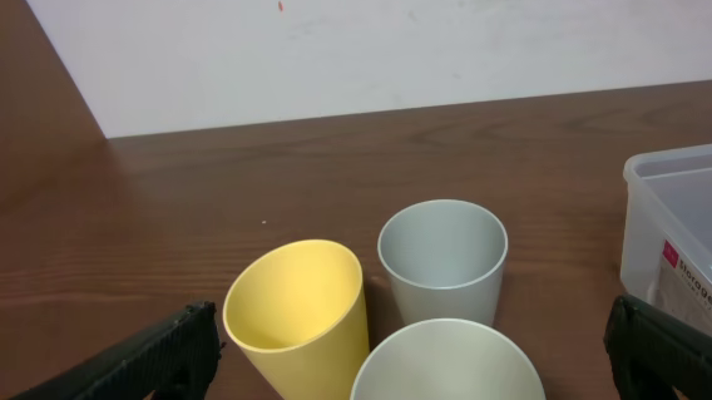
[request] Shifting the gripper to the camera's right: is that moving closer to the yellow cup near <293, 307>?
[reply] no
[request] If x were measured leftward from the right edge, which of the container near <711, 260> and the image centre would have the higher x, the centre or the object?
[reply] the centre
[request] Which border of the image, left or right, is nearer to the container near <711, 260>?
[reply] right
